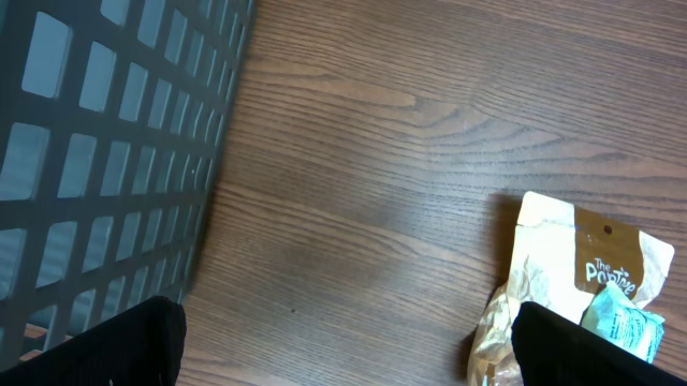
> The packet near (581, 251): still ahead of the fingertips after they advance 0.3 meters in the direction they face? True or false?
False
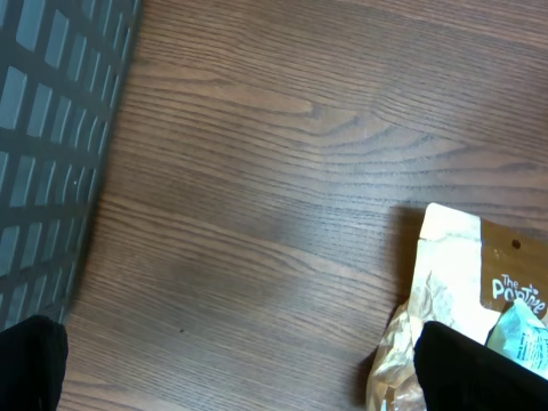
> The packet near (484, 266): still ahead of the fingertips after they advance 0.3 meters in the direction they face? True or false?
False
